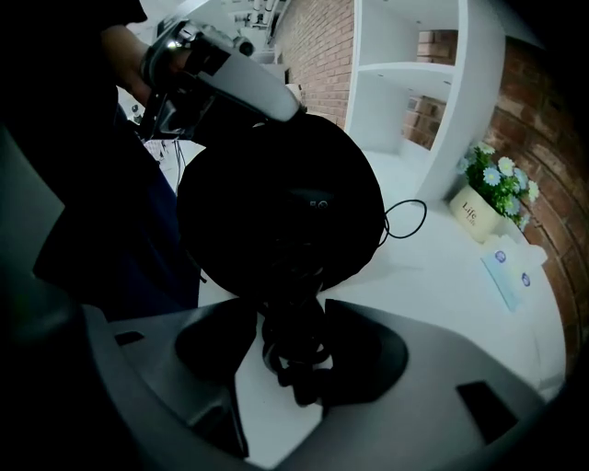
[INFO] pixel (403, 161) z distance from camera: 37 cm
[INFO] lens-to-pixel (407, 216) distance: 21 cm
[INFO] proximity winner pixel (388, 221) vs pixel (398, 134): pixel (388, 221)
[INFO] pixel (368, 133) z-depth: 35 cm
[INFO] depth of pixel (406, 230): 19 cm
[INFO] Euclidean pixel (367, 297)–pixel (406, 230): 14 cm
[INFO] straight-line distance pixel (403, 161) to pixel (368, 133): 15 cm
[INFO] camera range to pixel (367, 297): 13 cm
